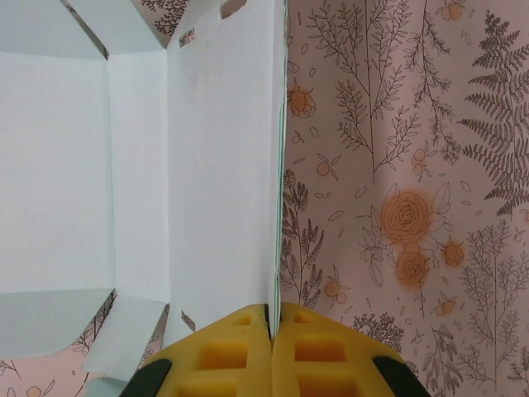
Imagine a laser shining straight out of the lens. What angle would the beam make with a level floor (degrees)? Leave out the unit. 76
